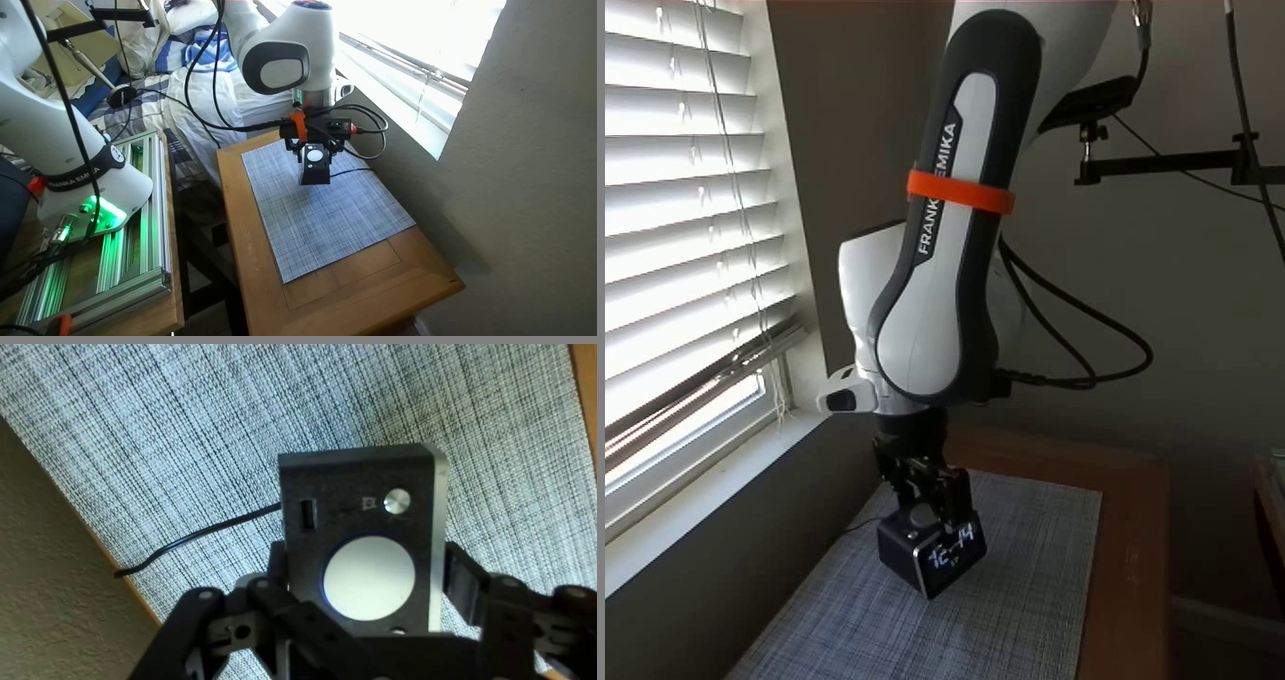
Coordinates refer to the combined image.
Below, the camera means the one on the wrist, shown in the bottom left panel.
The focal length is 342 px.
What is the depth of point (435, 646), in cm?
9.1
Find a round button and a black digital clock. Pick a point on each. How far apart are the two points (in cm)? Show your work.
Round button: pixel (369, 579), depth ≈ 14.3 cm
Black digital clock: pixel (357, 521), depth ≈ 13.8 cm
Offset in the image plane ≈ 2.5 cm
Depth offset = 14.3 − 13.8 = 0.5 cm
Straight-line distance = √(offset in the image plane² + depth offset²) = √(2.5² + 0.5²) = 2.5 cm
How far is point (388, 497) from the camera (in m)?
0.14
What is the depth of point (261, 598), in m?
0.11
